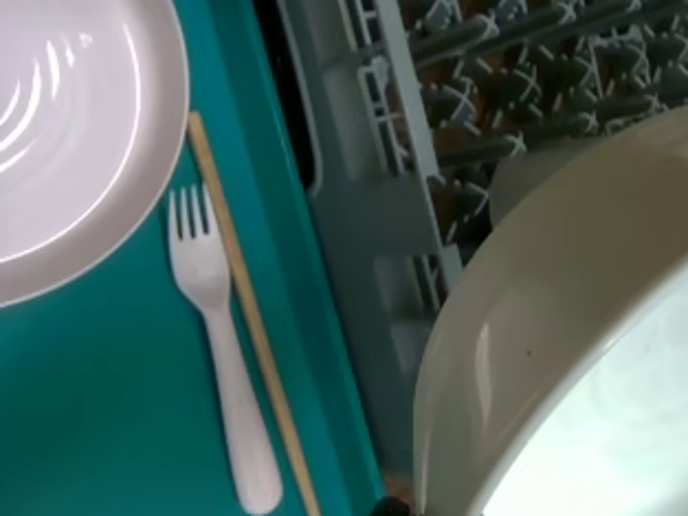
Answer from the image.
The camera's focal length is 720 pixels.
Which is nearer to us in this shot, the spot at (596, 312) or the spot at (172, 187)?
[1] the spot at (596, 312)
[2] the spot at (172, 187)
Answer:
1
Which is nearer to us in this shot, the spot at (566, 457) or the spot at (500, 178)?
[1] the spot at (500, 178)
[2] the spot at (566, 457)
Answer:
2
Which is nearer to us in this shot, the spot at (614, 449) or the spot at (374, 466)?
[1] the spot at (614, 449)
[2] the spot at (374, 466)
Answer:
1
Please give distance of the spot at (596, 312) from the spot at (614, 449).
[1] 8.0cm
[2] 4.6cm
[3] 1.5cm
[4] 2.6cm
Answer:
1
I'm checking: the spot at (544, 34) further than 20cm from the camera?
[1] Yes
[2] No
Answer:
1
